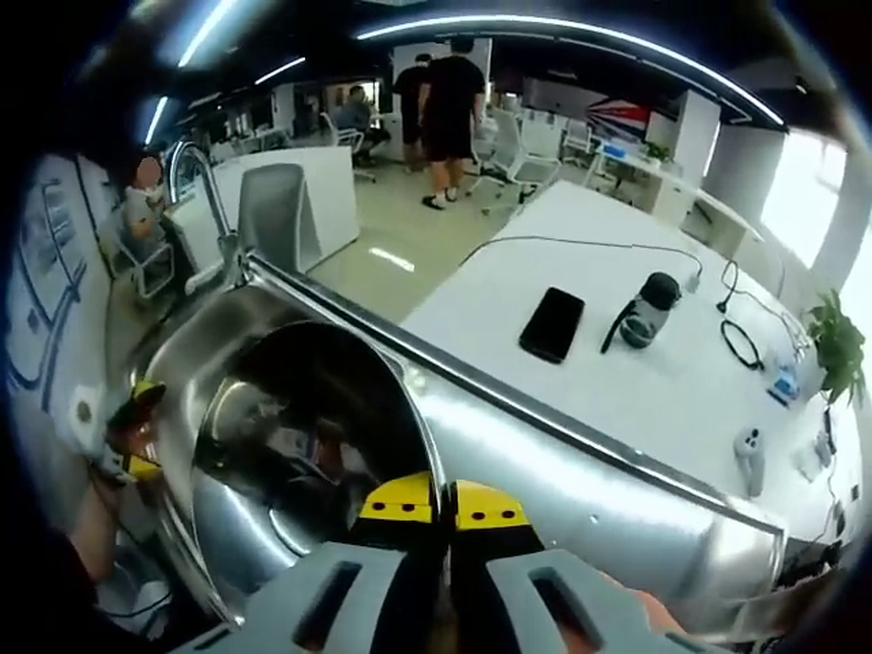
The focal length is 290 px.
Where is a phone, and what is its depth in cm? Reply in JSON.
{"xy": [552, 324], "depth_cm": 44.9}
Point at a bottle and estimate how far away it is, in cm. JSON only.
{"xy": [647, 307], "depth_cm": 38.1}
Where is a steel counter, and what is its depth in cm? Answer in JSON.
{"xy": [585, 470], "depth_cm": 25.6}
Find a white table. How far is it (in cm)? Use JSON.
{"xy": [600, 245], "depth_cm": 66.7}
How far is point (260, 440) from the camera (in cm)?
16.9
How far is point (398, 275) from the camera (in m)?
1.77
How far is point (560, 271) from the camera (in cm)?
56.4
